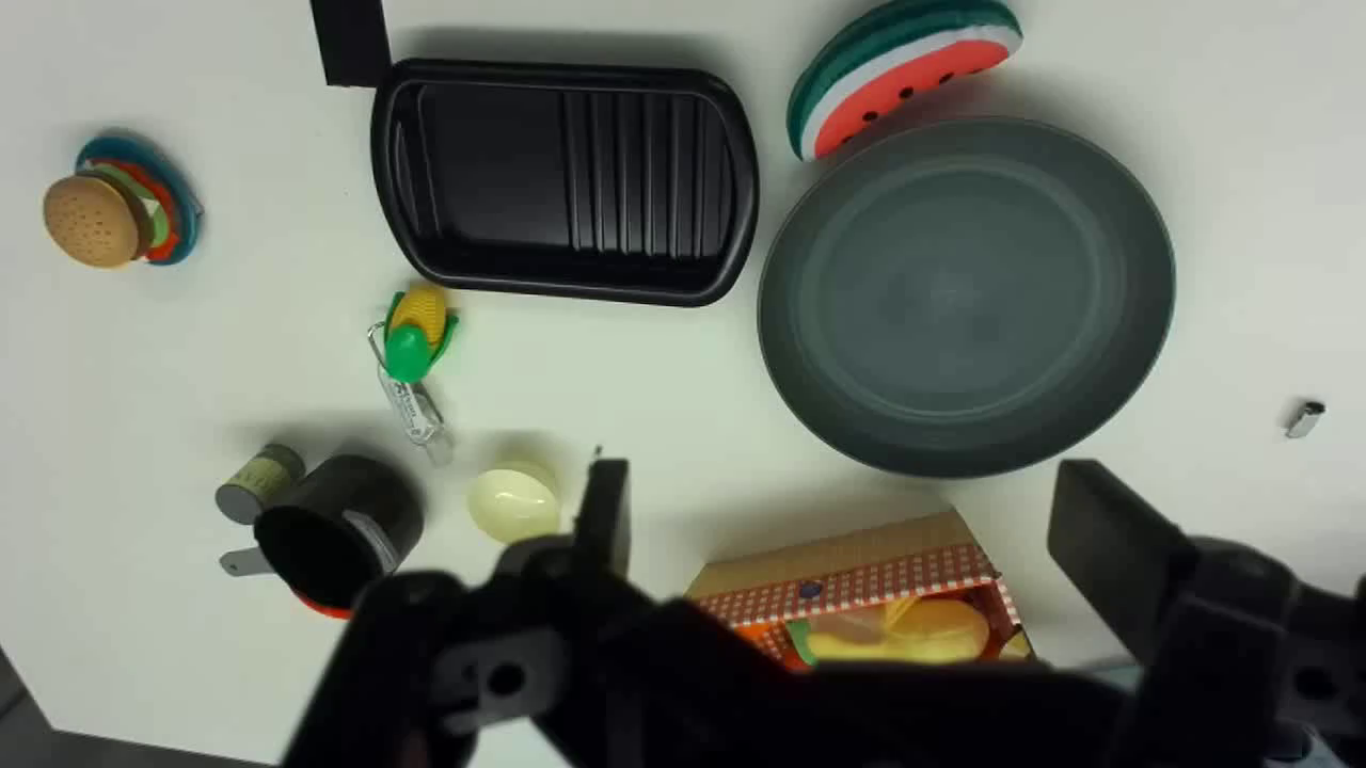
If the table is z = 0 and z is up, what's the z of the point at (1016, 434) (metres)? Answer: 0.016 m
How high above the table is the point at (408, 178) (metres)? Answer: 0.017 m
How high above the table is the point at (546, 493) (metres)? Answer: 0.028 m
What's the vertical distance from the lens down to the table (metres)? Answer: 0.507 m
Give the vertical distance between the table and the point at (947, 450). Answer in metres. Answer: 0.019 m
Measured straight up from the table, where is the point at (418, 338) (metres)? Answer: 0.040 m
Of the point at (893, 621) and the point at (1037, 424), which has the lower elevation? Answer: The point at (1037, 424)
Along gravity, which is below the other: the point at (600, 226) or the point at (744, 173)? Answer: The point at (600, 226)
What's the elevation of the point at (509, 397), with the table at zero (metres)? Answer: 0.000 m
